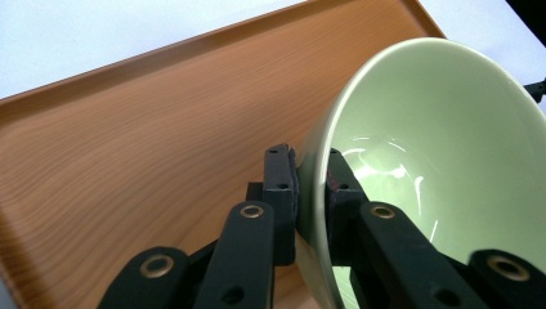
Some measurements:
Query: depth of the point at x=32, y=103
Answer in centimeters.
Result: 14.8 cm
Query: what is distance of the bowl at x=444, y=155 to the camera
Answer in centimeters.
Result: 14.7 cm
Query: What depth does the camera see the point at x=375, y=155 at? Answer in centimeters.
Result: 16.4 cm
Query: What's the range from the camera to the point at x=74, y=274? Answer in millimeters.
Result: 135 mm
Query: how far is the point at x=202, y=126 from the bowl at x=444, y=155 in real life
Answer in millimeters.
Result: 142 mm
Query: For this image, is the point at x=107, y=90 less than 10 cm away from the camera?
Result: no
